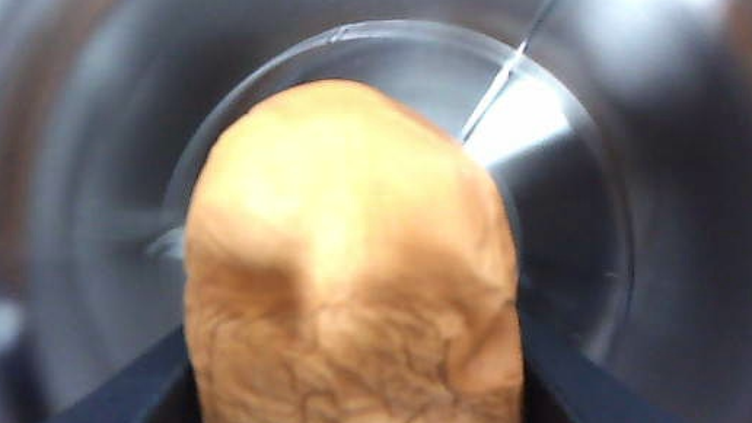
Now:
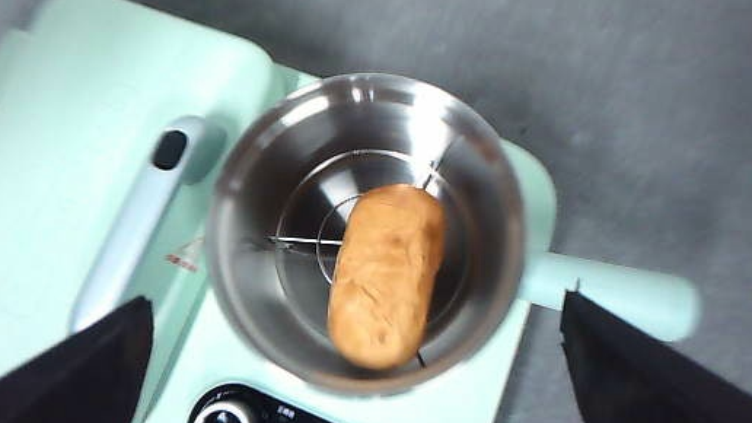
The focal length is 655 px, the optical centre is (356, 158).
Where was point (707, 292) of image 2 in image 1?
out of view
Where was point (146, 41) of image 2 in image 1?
out of view
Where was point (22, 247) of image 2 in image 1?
out of view
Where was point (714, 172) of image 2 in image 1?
out of view
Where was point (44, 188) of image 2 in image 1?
out of view
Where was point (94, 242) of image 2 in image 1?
out of view
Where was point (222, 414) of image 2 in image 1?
out of view
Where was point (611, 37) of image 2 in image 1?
out of view
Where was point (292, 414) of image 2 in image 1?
out of view
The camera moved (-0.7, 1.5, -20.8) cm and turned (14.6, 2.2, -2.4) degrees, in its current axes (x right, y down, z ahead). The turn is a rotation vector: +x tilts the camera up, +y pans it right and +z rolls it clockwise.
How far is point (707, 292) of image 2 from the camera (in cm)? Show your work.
Match in image 1: out of view, so can't triangulate
Estimated depth ≈ 42.1 cm
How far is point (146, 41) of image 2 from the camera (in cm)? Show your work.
Match in image 1: out of view, so can't triangulate
Estimated depth ≈ 40.3 cm
